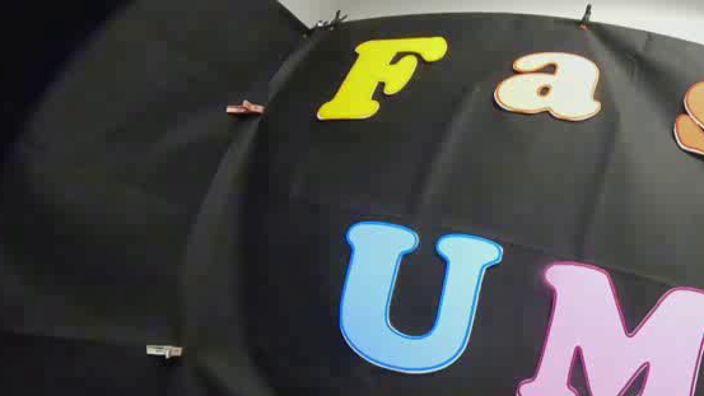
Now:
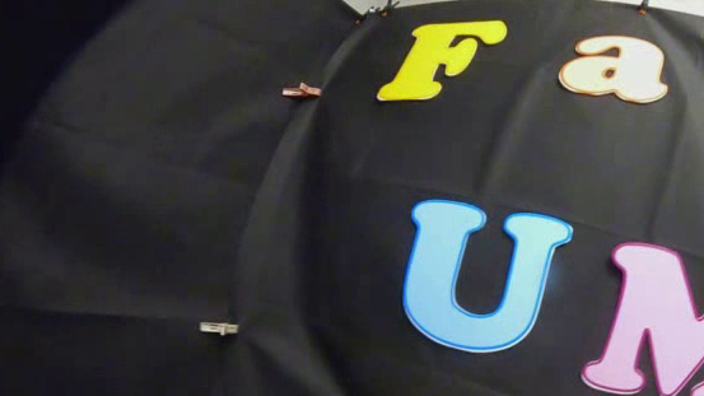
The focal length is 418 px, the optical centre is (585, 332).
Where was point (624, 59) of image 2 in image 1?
[560, 76]
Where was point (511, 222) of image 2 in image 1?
[443, 243]
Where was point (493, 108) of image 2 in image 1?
[429, 127]
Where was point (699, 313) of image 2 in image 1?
[629, 330]
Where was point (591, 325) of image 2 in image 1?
[523, 344]
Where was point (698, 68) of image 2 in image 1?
[633, 83]
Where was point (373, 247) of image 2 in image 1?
[310, 269]
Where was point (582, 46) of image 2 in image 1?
[519, 63]
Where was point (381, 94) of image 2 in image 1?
[320, 113]
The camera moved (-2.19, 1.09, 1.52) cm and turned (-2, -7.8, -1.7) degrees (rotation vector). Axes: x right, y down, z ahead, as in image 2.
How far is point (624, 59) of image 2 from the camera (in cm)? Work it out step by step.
In image 1: (560, 76)
Lens distortion: too large to triangulate
Estimated depth: about 81.4 cm
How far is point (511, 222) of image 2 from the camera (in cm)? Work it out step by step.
In image 1: (443, 243)
Lens distortion: too large to triangulate
Estimated depth: about 84.0 cm
